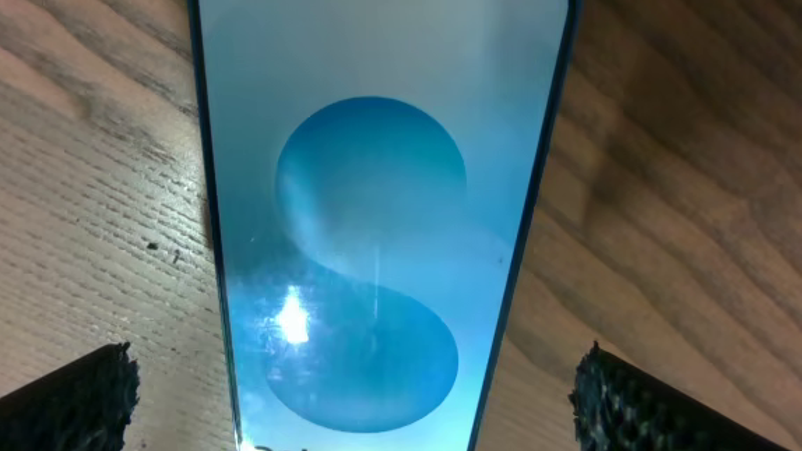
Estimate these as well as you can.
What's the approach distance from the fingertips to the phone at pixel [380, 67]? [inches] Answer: 1.0
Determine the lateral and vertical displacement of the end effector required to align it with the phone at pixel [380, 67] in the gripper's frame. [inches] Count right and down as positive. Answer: 0.2, -2.3
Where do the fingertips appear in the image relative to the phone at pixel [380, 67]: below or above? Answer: below
